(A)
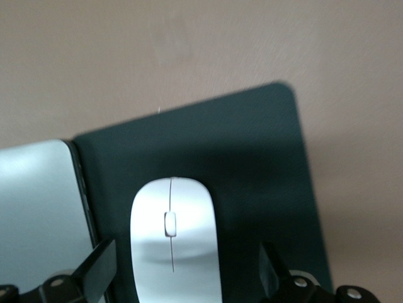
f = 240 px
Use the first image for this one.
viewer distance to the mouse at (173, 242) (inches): 6.1
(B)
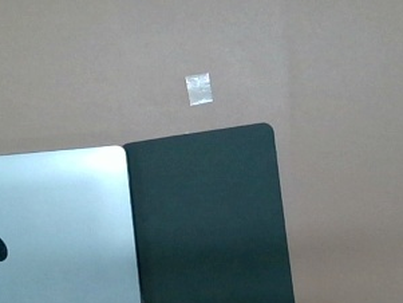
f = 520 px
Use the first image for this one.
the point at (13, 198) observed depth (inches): 6.9
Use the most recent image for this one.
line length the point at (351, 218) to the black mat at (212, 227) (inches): 5.8
